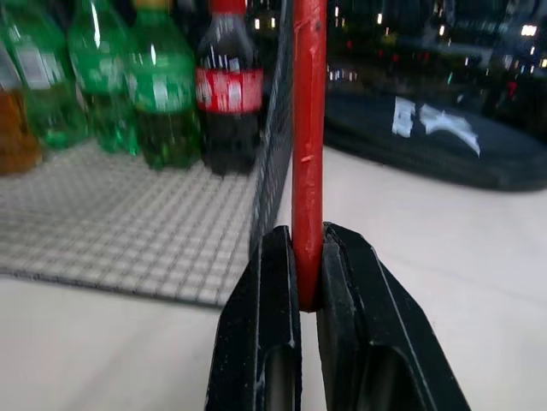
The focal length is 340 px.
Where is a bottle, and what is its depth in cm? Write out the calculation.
Location: (162, 63)
Endpoints: (129, 86), (194, 81)
Apparent size = √((194 - 129)² + (86 - 81)²) = 65 px
True size ≈ 5.5 cm
Distance = focal length · true size / apparent size = 340 · 5.5 / 65 = 28.8 cm
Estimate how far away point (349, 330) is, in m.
0.061
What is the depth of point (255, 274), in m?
0.072
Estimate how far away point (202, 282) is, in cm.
21.4
